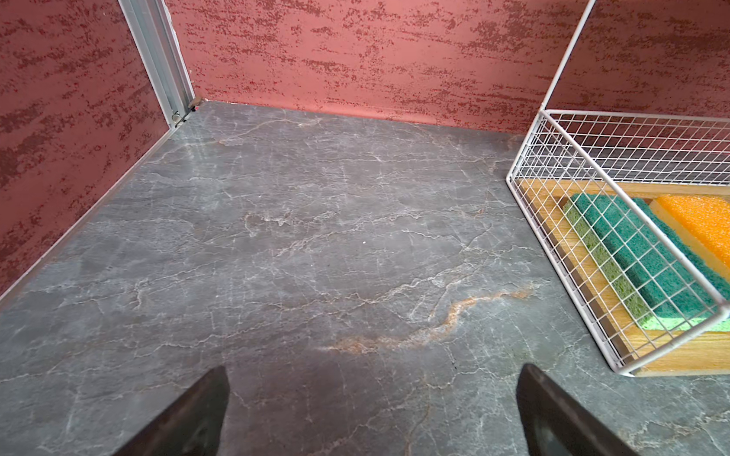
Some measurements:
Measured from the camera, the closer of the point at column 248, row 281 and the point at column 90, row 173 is the point at column 248, row 281.
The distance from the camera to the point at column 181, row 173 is 302 mm.
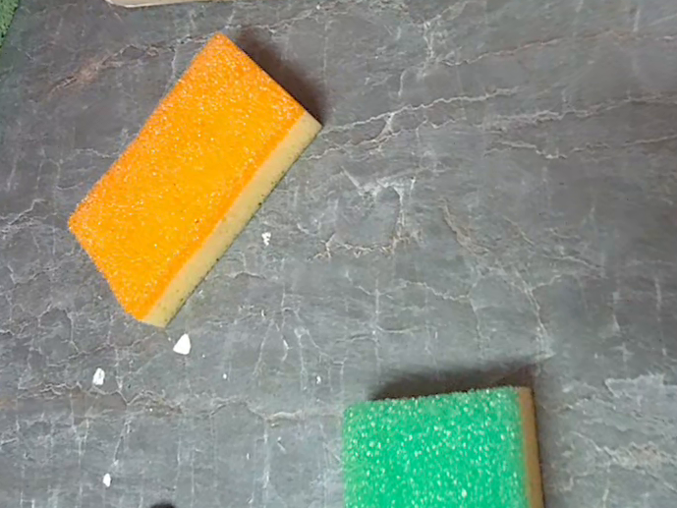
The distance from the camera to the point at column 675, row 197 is 230 mm.
